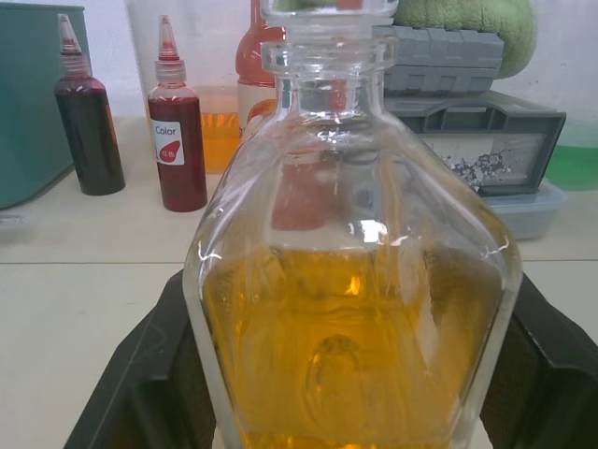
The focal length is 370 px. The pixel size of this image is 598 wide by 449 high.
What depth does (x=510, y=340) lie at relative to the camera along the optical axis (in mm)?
66

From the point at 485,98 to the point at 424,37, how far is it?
0.066m

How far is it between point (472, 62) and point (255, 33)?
166 mm

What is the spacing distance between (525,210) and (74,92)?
1.187 feet

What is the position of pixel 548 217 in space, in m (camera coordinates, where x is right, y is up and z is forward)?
(0.186, 0.006, 0.271)

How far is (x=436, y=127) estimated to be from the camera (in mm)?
252

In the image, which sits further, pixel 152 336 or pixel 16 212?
pixel 16 212

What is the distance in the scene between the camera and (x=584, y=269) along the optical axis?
0.258 metres

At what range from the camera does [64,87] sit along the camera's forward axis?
0.971 feet

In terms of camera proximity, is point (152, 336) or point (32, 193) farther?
point (32, 193)

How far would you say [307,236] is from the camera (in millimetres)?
87

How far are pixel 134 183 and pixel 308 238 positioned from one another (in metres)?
0.317

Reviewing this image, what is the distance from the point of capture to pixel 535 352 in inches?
2.40

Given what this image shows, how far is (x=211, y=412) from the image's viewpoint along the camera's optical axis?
7.2cm

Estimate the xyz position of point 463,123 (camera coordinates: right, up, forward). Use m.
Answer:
(0.115, 0.071, 0.254)

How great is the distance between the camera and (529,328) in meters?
0.063

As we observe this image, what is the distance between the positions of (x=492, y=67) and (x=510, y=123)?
0.055m

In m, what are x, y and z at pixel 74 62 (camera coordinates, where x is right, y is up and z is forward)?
(-0.181, 0.131, 0.294)

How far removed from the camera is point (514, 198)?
0.278m

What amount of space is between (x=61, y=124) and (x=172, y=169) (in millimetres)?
132

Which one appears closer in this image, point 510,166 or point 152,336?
point 152,336
